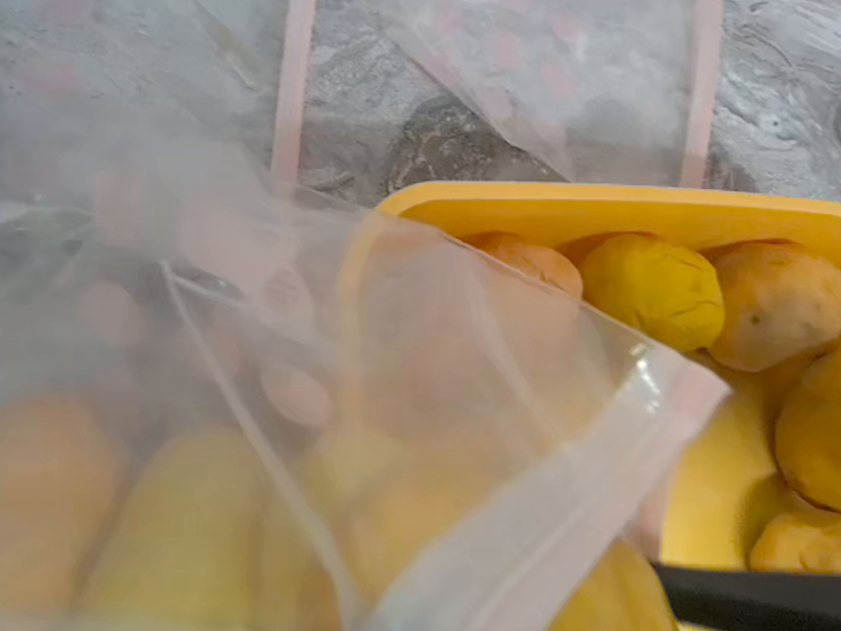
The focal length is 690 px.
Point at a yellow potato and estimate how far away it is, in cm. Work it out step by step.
Pixel: (791, 305)
Edge pixels: (780, 362), (787, 244)
Apparent size = sqrt((787 - 780)^2 + (362 - 244)^2) = 118 px
Physical size: about 6.1 cm
Distance = focal length * physical size / apparent size = 690 * 6.1 / 118 = 35.7 cm
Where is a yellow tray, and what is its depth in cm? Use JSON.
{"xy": [730, 491], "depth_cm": 38.9}
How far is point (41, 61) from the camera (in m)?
0.30
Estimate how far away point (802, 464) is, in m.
0.38
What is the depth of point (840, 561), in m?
0.35
